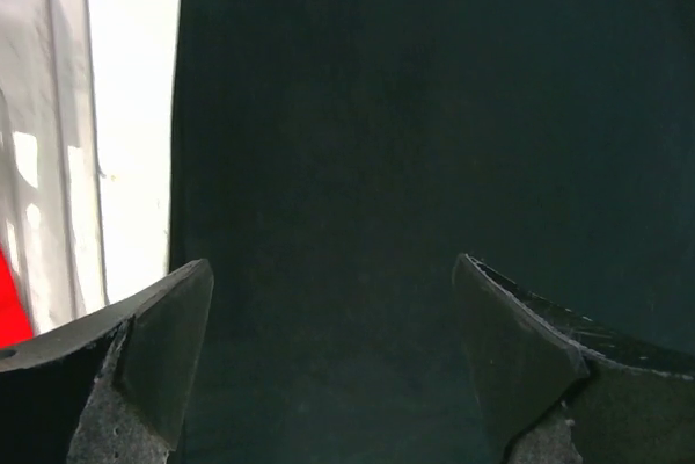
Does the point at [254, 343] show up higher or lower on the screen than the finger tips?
lower

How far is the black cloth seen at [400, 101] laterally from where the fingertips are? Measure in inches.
right by 2

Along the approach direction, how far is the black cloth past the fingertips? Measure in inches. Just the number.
7

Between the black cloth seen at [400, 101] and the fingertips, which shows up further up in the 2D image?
the black cloth seen at [400, 101]

